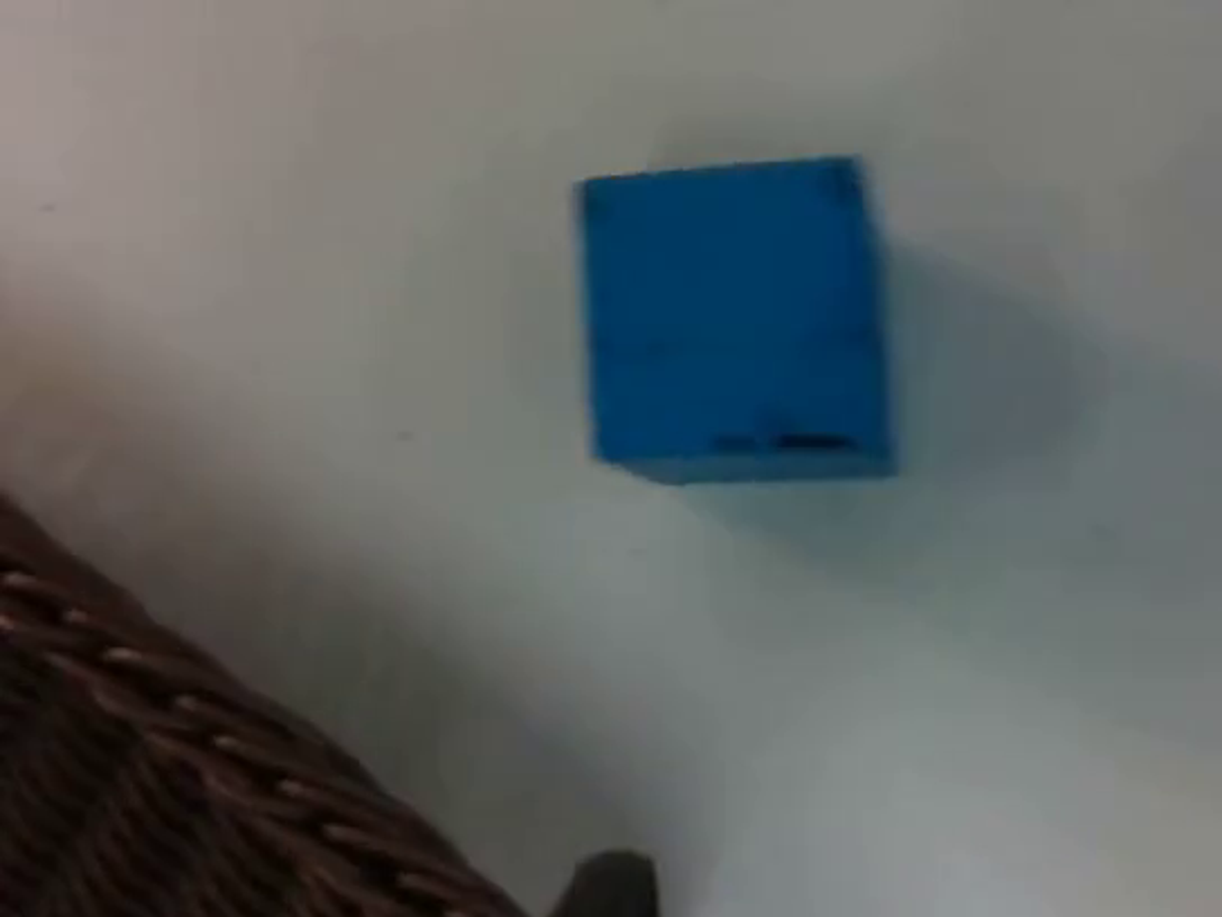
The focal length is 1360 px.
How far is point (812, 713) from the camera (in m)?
0.27
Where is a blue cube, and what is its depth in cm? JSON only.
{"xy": [735, 315], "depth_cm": 22.7}
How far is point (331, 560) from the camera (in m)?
0.29
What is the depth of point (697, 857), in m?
0.27
